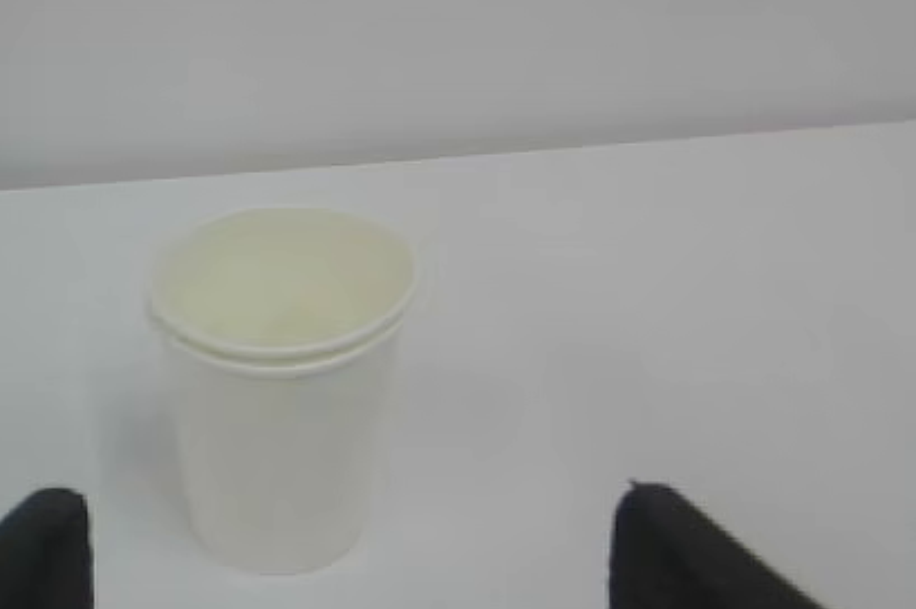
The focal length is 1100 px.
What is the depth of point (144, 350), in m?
0.40
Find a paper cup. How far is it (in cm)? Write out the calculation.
Location: (278, 305)
Edge pixels: (226, 559), (298, 209)
Size in pixels = √((298 − 226)² + (559 − 209)²) = 357 px
Real size ≈ 10.1 cm
Distance from the camera = focal length × real size / size in pixels = 1100 × 10.1 / 357 = 31.1 cm
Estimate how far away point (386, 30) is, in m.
0.52
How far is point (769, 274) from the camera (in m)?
0.46
